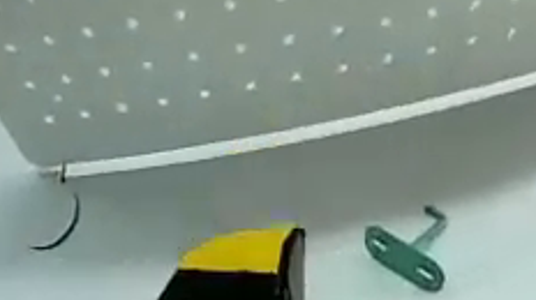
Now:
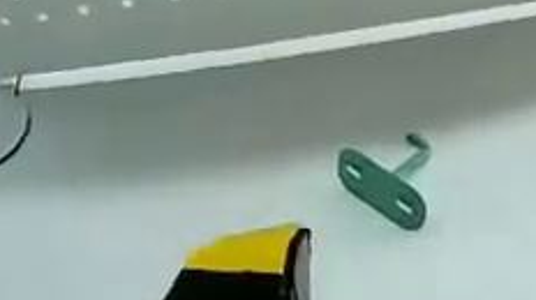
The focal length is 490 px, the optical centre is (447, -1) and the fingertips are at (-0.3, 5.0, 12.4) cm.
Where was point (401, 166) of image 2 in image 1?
[420, 237]
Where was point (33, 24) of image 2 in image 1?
[75, 120]
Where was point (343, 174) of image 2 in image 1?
[370, 248]
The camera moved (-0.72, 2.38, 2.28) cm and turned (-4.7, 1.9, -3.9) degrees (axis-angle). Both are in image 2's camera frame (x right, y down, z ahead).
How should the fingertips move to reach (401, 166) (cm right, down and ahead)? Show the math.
In image 1: (420, 237)
Lens distortion: too large to triangulate
Depth ≈ 20.6 cm
Right of the camera ≈ -2.0 cm
Down from the camera ≈ 7.4 cm
Offset = (right, down, depth) - fingertips = (-2.0, 7.4, 20.6) - (-0.3, 5.0, 12.4) = (-1.7, 2.4, 8.2) cm
Between the fingers? no
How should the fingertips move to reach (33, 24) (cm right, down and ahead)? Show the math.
In image 1: (75, 120)
Lens distortion: too large to triangulate
Depth ≈ 18.4 cm
Right of the camera ≈ -21.3 cm
Down from the camera ≈ 1.3 cm
Offset = (right, down, depth) - fingertips = (-21.3, 1.3, 18.4) - (-0.3, 5.0, 12.4) = (-21.0, -3.7, 6.0) cm
Between the fingers? no
